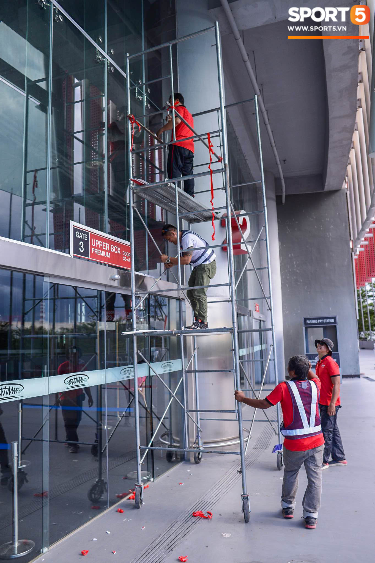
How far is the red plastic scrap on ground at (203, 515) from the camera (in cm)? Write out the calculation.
Endpoints: (192, 513), (212, 515)
Physical span ≈ 22.9 cm
Apparent span = √((212 − 192)² + (515 − 513)²) = 20 px
Focal length ≈ 440 px
Distance = focal length × physical span ÷ apparent span = 440 × 22.9 ÷ 20 = 503.8 cm
